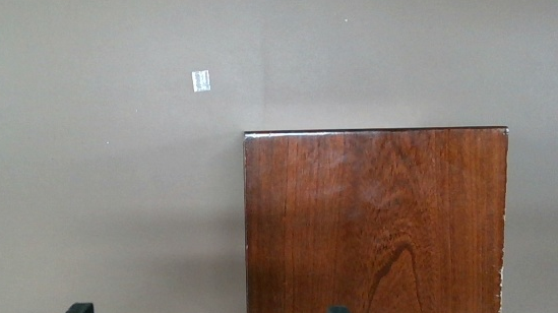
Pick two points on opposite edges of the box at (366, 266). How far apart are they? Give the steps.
True size ≈ 25.5 cm
Opposite edges: (247, 269), (502, 264)
Size in the image = √((502 - 247)² + (269 - 264)²) = 255 px
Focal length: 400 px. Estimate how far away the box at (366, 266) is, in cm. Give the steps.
Depth = focal length × true size / size in the image = 400 × 25.5 / 255 = 40.0 cm
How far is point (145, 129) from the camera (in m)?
0.584
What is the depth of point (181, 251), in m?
0.600
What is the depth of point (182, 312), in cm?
60.8
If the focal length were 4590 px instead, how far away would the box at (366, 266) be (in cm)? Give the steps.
Depth = focal length × true size / size in the image = 4590 × 25.5 / 255 = 459.0 cm
